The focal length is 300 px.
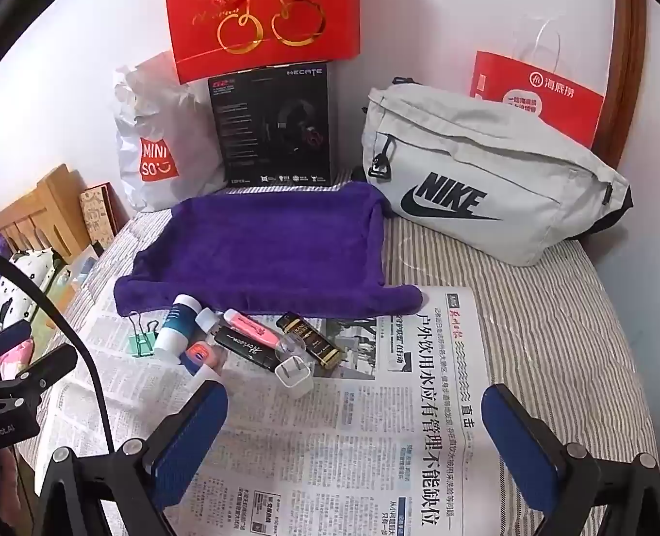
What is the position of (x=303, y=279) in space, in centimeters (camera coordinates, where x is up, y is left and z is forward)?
(-1.4, 3.3, 36.8)

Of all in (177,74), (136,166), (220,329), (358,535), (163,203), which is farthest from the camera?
(163,203)

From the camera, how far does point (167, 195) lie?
51.2 cm

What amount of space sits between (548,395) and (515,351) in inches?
2.54

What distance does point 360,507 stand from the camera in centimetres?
18.1

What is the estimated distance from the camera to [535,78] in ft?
1.03

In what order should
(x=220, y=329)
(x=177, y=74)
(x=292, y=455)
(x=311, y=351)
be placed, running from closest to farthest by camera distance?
1. (x=292, y=455)
2. (x=311, y=351)
3. (x=220, y=329)
4. (x=177, y=74)

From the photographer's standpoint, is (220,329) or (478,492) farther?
(220,329)

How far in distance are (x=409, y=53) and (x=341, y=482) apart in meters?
0.62

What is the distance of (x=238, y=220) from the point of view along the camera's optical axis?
1.559ft

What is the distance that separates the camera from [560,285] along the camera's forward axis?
340 mm

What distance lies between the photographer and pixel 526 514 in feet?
0.48

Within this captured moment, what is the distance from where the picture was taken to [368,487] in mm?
193

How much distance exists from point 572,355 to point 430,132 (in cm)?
34.6

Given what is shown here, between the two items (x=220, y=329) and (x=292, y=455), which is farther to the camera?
(x=220, y=329)

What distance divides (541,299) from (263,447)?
0.38m

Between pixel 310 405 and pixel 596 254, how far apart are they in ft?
2.10

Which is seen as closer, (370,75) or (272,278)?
(272,278)

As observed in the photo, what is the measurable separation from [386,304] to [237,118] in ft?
1.36

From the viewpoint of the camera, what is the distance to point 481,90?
373mm

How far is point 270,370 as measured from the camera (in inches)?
10.98

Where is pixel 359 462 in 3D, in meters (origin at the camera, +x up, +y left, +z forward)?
(-0.160, -0.022, 0.209)

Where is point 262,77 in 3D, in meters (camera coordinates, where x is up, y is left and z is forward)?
(0.314, 0.116, 0.410)
